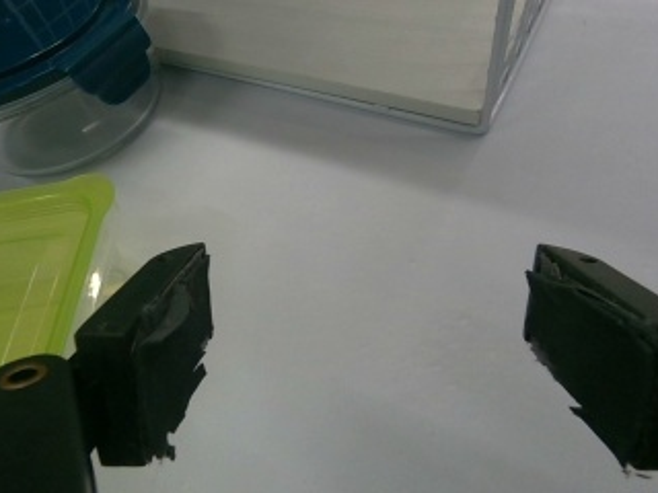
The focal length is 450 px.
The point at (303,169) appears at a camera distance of 24.3 centimetres.
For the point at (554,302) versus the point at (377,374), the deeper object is the point at (377,374).
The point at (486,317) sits 18.1 centimetres from the camera.
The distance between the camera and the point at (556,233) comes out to 19.8 centimetres.
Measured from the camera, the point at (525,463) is 15.0 centimetres away.
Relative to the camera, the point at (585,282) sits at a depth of 8.0 centimetres.
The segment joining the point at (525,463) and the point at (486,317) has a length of 5.4 centimetres.
